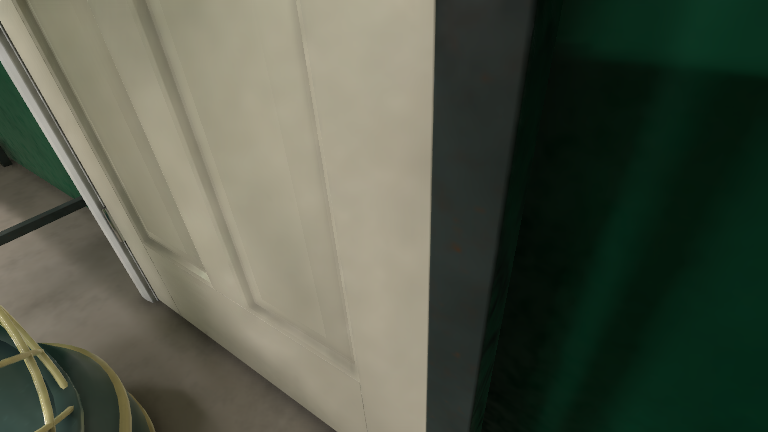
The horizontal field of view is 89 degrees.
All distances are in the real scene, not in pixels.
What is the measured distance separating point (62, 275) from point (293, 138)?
1.141 meters

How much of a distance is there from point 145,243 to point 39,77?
1.108ft

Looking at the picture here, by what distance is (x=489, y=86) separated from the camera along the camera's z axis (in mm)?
128

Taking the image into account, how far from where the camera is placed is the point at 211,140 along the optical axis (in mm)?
442

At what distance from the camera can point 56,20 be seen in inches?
20.23

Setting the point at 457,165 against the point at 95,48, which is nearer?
the point at 457,165

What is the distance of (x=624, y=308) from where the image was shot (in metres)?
0.366

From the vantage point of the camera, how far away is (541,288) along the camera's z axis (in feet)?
1.344

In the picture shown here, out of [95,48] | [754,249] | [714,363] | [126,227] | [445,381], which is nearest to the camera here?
[445,381]

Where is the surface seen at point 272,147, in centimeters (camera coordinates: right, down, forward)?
(-10.8, -6.6, 38.1)

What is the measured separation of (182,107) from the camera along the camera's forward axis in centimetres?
45.5

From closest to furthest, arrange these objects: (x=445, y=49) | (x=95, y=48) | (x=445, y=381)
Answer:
(x=445, y=49) < (x=445, y=381) < (x=95, y=48)

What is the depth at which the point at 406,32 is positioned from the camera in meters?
0.234

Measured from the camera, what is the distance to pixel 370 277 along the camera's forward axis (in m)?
0.392

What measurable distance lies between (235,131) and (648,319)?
0.435 meters

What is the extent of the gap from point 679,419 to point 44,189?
1981mm

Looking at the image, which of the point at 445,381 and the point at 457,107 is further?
the point at 445,381

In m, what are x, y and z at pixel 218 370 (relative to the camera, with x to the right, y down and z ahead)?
(-0.353, 0.330, 0.840)

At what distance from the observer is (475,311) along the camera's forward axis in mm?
189

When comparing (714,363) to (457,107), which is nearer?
(457,107)

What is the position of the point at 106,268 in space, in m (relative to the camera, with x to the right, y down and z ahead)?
(-0.793, 0.150, 1.126)

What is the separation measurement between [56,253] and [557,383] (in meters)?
1.403

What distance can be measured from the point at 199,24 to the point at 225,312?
1.760 feet
